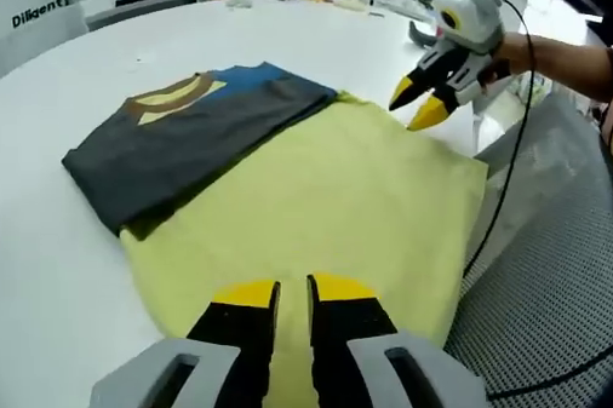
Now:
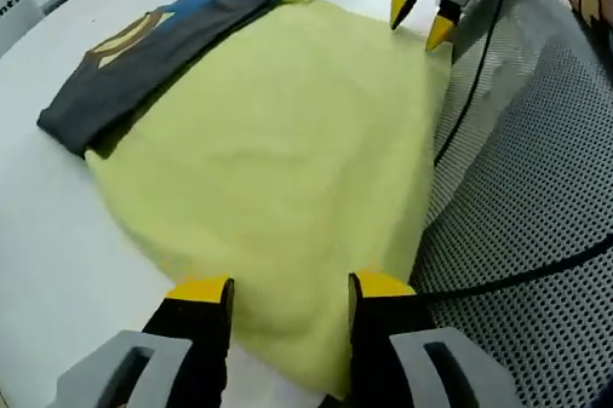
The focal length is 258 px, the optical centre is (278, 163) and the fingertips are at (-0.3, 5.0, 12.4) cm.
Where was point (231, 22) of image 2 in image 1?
[288, 116]
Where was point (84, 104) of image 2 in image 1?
[120, 168]
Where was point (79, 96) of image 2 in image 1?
[115, 153]
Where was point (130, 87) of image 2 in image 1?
[174, 166]
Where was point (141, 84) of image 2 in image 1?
[186, 166]
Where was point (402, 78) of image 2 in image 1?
[444, 202]
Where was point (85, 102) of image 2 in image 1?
[121, 165]
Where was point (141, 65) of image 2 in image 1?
[187, 141]
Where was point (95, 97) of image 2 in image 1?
[133, 164]
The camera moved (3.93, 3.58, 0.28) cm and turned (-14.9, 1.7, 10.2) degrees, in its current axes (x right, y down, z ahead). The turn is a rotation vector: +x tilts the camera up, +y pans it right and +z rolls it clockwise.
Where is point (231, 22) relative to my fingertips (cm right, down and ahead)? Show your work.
In image 1: (288, 116)
Lens distortion: too large to triangulate
Depth by eye ~ 26.9 cm
Right of the camera ~ -5.5 cm
Down from the camera ~ -16.8 cm
From the fingertips = (right, down, depth) - fingertips = (-5.5, -16.8, 26.9) - (-0.3, 5.0, 12.4) = (-5.2, -21.8, 14.5) cm
Between the fingers? no
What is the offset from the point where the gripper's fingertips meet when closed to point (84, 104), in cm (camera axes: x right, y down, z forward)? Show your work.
In image 1: (120, 168)
Lens distortion: too large to triangulate
Depth by eye ~ 20.1 cm
Right of the camera ~ -19.6 cm
Down from the camera ~ -6.0 cm
From the fingertips = (right, down, depth) - fingertips = (-19.6, -6.0, 20.1) - (-0.3, 5.0, 12.4) = (-19.3, -11.0, 7.7) cm
Between the fingers? no
